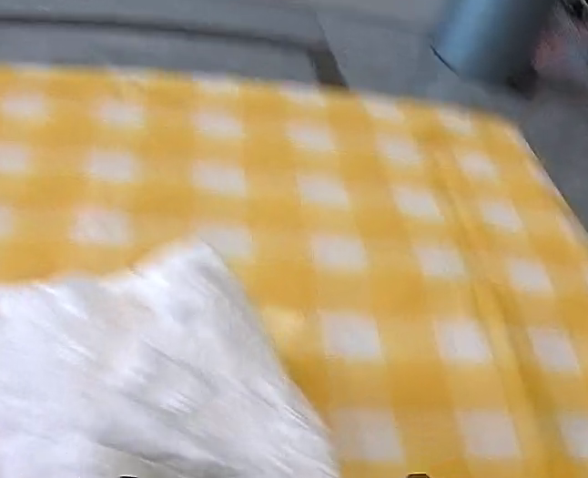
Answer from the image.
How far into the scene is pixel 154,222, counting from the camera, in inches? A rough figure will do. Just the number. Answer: 14
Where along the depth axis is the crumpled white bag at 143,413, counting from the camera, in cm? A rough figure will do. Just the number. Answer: 17
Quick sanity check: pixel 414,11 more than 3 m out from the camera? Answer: No
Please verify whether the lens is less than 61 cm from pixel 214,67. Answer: No
